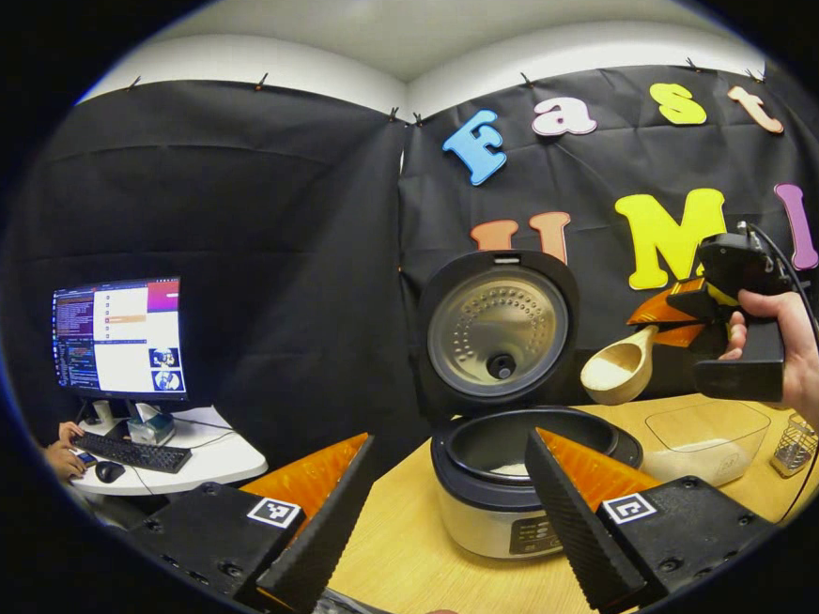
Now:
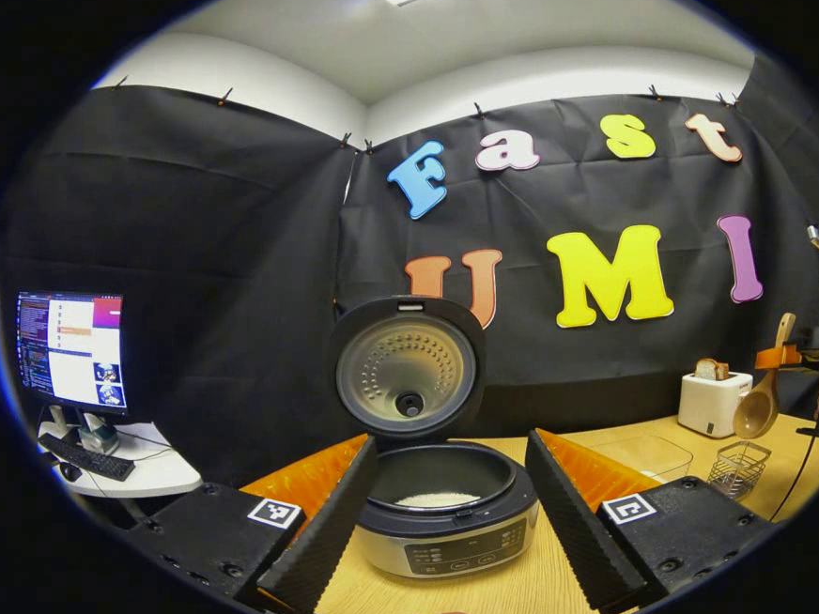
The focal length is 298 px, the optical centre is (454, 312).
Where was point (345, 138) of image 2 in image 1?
[392, 112]
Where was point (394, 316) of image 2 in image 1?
[489, 270]
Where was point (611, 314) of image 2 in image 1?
[683, 276]
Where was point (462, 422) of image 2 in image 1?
[552, 385]
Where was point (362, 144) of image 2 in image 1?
[410, 117]
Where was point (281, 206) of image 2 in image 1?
[336, 180]
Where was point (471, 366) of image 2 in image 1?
[564, 323]
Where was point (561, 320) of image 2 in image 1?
[633, 282]
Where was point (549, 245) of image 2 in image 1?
[617, 207]
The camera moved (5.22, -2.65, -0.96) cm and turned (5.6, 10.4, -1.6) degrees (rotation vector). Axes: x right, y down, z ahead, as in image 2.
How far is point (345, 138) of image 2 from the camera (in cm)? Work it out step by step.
Same point in image 1: (392, 112)
Lens distortion: too large to triangulate
Estimated depth ~ 100.4 cm
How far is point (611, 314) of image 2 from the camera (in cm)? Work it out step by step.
Same point in image 1: (683, 276)
Lens distortion: too large to triangulate
Estimated depth ~ 68.7 cm
